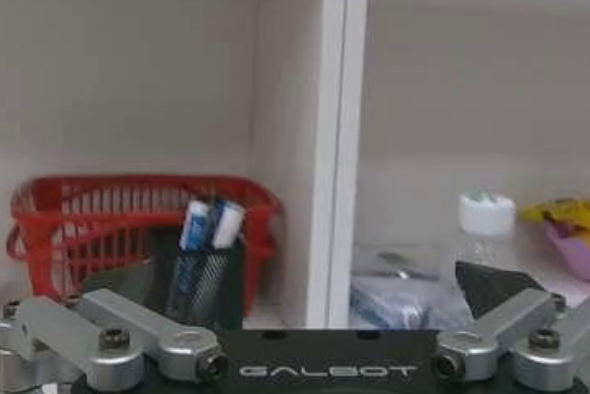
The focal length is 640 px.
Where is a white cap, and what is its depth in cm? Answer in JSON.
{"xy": [484, 212], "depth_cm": 38.3}
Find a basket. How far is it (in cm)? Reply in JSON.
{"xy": [82, 227], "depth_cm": 56.7}
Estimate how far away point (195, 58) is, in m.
0.74
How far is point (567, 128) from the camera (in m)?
0.89
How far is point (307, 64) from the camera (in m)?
0.57
